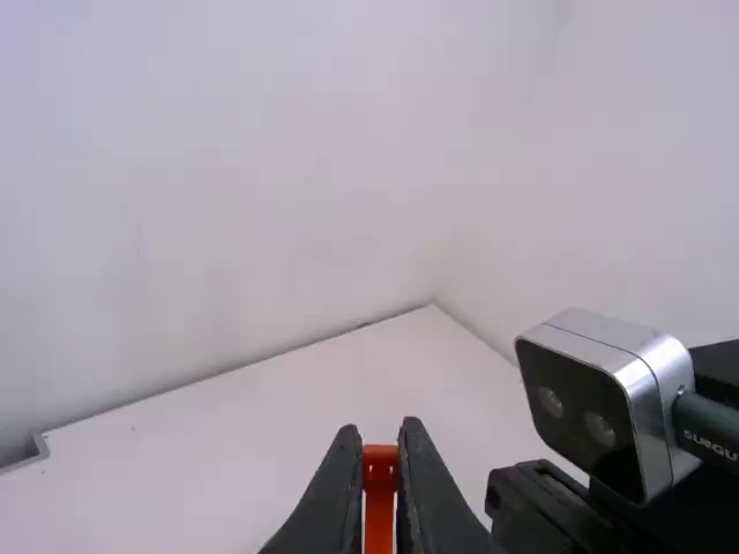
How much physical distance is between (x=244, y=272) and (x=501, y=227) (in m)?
0.556

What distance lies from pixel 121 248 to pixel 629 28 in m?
0.825

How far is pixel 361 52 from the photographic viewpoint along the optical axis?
515 mm

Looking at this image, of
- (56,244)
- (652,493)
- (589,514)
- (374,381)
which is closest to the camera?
(652,493)

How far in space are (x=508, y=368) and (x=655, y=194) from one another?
425 millimetres

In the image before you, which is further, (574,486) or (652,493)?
(574,486)

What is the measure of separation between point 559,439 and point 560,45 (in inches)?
33.73

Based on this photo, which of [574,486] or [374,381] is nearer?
[574,486]

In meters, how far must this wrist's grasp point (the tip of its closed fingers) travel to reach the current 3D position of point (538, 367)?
0.059

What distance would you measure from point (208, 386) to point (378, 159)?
0.389m

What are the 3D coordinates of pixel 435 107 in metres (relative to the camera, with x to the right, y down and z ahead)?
(0.084, -0.260, 0.673)

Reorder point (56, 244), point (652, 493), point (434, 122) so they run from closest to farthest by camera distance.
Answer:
point (652, 493) < point (56, 244) < point (434, 122)

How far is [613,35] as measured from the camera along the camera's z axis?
2.460ft

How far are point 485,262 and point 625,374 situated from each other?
872mm

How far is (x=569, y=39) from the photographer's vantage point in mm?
788

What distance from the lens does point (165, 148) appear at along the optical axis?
415mm

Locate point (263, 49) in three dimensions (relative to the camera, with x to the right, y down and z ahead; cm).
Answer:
(-11.0, -22.2, 42.7)

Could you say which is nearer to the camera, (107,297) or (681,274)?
(107,297)

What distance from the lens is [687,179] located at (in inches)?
28.48

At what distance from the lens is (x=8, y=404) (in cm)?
43.8

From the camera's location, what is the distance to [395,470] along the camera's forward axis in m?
0.091

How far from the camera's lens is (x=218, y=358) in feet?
2.052

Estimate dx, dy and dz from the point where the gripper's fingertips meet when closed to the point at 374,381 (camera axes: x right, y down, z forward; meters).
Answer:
(-0.008, 0.128, 0.640)

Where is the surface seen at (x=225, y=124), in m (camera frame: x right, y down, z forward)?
(-0.152, -0.156, 0.444)

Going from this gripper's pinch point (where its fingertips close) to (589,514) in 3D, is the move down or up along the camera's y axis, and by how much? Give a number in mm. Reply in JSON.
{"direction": "down", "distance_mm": 40}

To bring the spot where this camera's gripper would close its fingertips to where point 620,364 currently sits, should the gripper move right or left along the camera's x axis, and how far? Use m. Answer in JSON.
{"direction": "right", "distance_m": 0.057}

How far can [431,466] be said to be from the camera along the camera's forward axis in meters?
0.071
